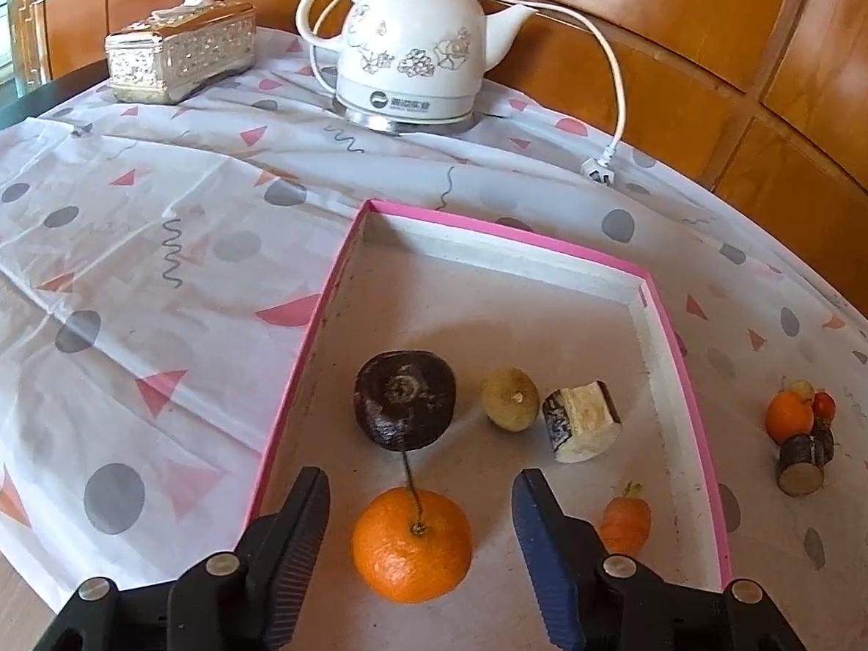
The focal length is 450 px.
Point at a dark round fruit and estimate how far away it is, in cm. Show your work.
Location: (404, 392)
Edges: (353, 401), (454, 401)
Span in pixels = 454 - 353 = 101 px
Real span ≈ 4.0 cm
Depth = focal length · real span / span in pixels = 450 · 4.0 / 101 = 17.8 cm
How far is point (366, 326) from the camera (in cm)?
22.6
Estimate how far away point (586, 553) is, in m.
0.080
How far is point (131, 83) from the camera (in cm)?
36.9
